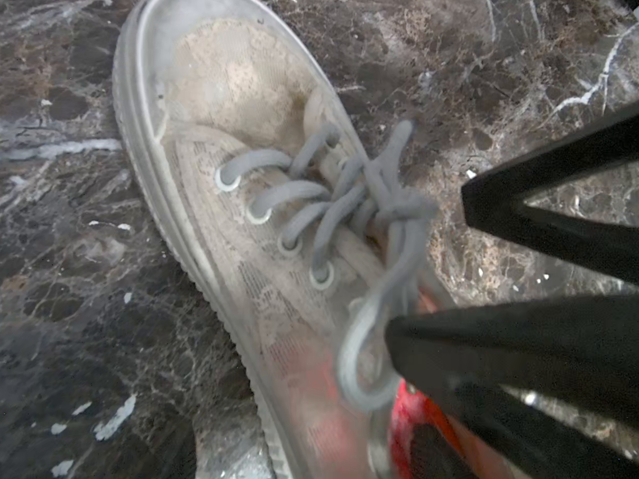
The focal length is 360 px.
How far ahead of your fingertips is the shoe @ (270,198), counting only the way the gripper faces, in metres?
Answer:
around 0.043 meters
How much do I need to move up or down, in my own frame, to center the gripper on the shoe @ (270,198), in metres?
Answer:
up: 0.048 meters
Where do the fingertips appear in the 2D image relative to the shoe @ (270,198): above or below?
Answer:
below
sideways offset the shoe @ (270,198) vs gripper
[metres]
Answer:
left: 0.009 meters
